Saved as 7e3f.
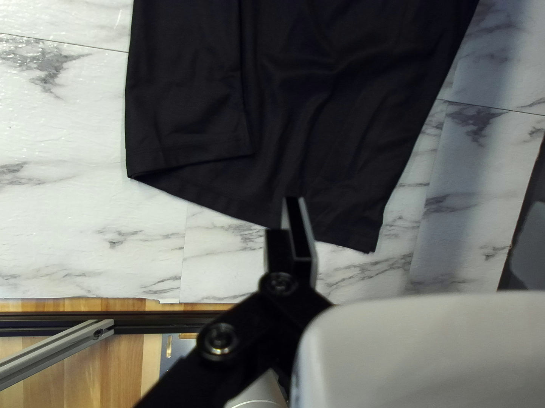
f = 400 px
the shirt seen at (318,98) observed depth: 45.9 centimetres.
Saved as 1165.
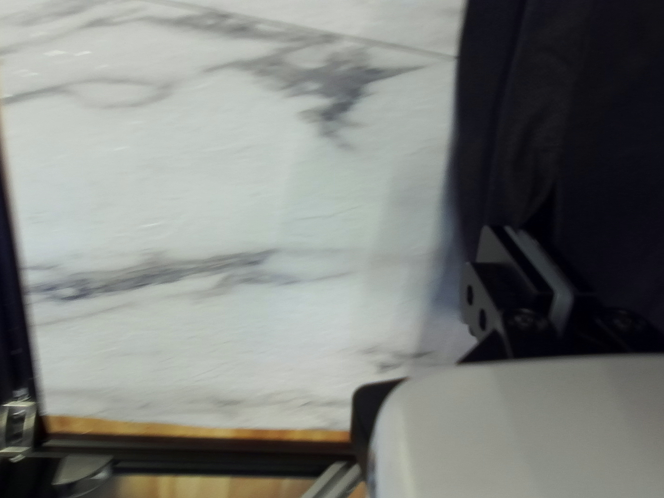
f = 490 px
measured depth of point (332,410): 35.6 centimetres.
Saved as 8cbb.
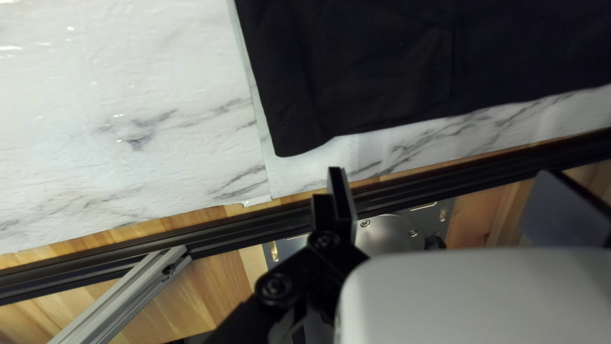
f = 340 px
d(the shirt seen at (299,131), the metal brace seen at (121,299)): 16.6 centimetres.
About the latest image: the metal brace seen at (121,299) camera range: 22.8 centimetres.
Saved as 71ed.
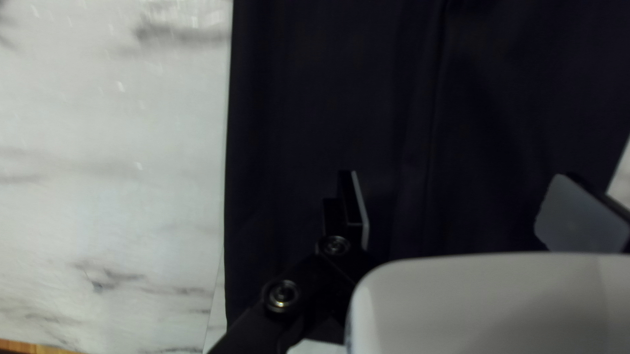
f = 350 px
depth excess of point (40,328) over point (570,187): 12.3 centimetres.
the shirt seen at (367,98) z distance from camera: 19.2 centimetres.
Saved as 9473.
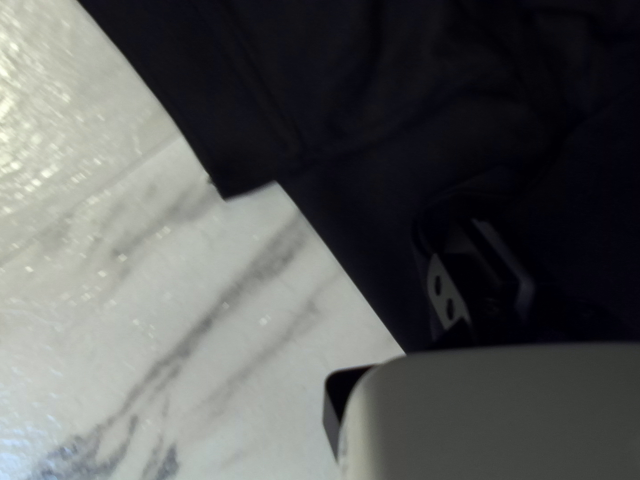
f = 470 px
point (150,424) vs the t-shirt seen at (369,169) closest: The t-shirt seen at (369,169).
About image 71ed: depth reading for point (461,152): 20.1 centimetres.
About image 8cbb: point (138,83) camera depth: 19.6 centimetres.
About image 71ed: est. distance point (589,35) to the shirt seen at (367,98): 11.7 centimetres.
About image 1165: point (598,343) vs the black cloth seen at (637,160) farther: The black cloth seen at (637,160).
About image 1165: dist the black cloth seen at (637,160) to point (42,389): 39.0 centimetres.
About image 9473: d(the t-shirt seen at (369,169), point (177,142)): 8.0 centimetres.
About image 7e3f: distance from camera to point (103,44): 38.5 centimetres.
